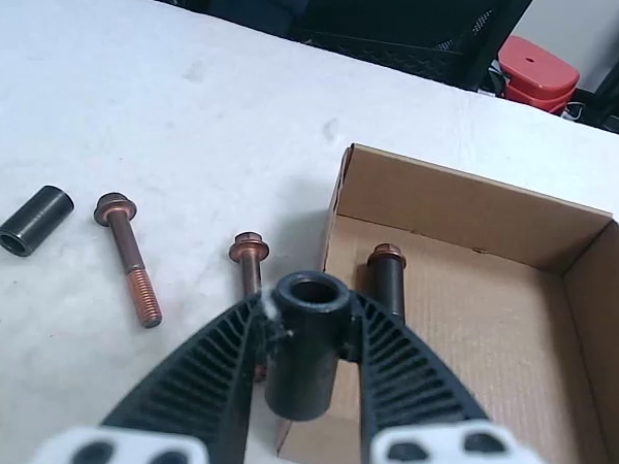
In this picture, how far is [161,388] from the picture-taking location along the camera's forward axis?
0.095 metres

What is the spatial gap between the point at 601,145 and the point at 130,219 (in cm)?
48.8

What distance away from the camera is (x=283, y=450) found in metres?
0.217

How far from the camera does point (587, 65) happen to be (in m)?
1.989

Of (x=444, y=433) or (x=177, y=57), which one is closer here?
(x=444, y=433)

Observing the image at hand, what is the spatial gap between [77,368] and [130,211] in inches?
3.88

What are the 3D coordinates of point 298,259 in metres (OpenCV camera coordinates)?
(-0.007, 0.018, 0.306)

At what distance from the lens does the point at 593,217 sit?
0.303 m

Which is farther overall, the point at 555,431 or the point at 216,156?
the point at 216,156

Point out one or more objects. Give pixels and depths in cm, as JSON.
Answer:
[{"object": "black sleeve", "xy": [307, 360], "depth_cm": 12.2}]

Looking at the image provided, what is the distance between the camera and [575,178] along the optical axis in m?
0.456

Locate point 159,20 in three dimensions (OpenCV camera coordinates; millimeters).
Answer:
(-150, -212, 472)

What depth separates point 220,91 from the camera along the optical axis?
414 mm

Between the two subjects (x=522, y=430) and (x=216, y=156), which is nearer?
(x=522, y=430)

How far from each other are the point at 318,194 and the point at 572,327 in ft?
0.664

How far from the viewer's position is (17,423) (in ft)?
0.681

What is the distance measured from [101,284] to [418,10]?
642mm

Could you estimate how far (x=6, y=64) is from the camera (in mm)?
378
